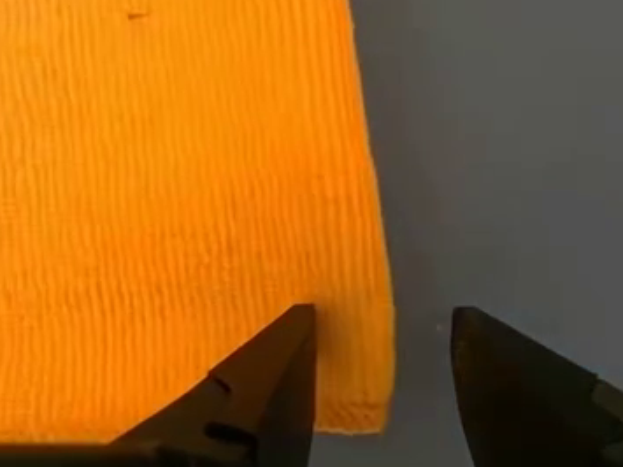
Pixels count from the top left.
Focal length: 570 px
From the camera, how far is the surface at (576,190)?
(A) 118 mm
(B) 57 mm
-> (A) 118 mm
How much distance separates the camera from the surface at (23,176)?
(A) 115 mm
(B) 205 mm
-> (A) 115 mm
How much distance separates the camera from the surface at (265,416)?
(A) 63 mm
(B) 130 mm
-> (A) 63 mm
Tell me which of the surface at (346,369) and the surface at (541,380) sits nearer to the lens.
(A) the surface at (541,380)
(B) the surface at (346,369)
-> (A) the surface at (541,380)
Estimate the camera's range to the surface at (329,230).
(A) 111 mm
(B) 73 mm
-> (A) 111 mm
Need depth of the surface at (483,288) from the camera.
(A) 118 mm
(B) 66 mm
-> (A) 118 mm
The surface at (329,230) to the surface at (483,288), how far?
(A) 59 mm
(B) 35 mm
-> (B) 35 mm
